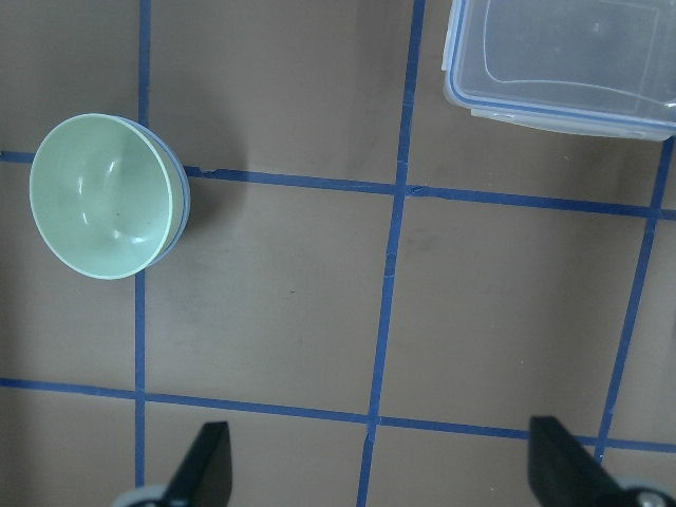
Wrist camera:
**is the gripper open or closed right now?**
it's open

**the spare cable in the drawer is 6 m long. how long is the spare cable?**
6 m

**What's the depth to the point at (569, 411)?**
50 cm

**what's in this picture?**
a pale green bowl or cup and a clear plastic container sit on a grey-brown surface marked with a grid of blue lines, with two dark gripper fingers at the bottom edge.

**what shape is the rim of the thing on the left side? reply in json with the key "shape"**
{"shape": "round"}

